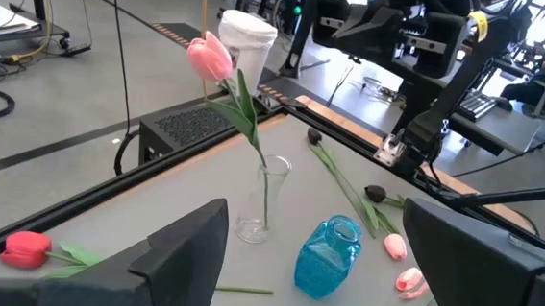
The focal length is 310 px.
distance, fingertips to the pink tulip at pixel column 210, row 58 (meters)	0.221
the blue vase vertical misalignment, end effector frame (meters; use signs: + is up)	-0.180
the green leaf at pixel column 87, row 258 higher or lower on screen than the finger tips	lower
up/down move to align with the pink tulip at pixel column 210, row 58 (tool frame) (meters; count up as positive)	0.048
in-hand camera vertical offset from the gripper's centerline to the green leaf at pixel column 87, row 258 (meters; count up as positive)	-0.189
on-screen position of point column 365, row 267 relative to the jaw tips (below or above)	below
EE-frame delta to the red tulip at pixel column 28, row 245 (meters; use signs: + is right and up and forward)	[-0.312, -0.158, 0.208]
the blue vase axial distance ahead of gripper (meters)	0.234
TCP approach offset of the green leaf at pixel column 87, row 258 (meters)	0.224
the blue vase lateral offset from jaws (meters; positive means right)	0.047
